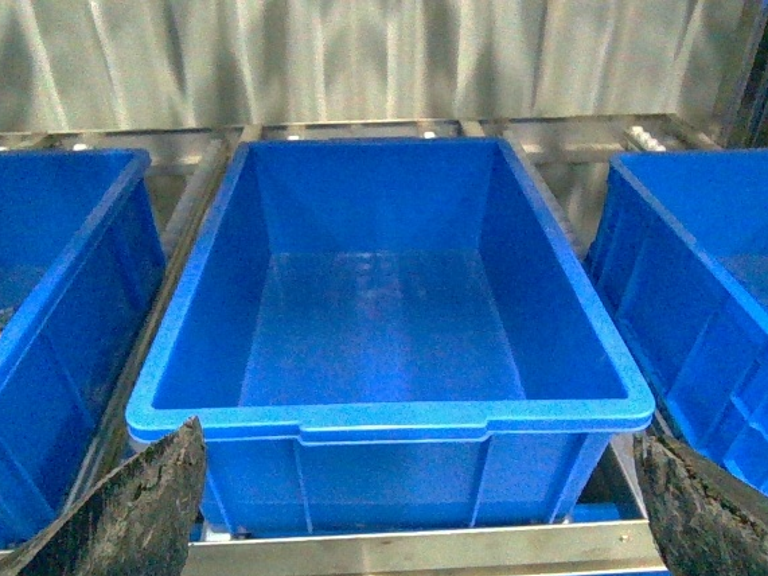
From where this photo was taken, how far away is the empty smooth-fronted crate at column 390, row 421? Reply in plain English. From the lens, the empty smooth-fronted crate at column 390, row 421 is about 34.0 cm away.
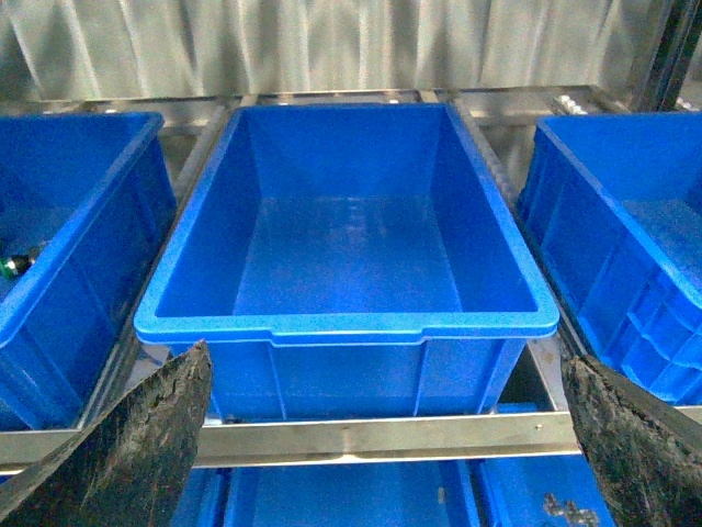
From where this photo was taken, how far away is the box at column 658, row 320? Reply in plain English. From the lens, the box at column 658, row 320 is about 40.7 cm away.
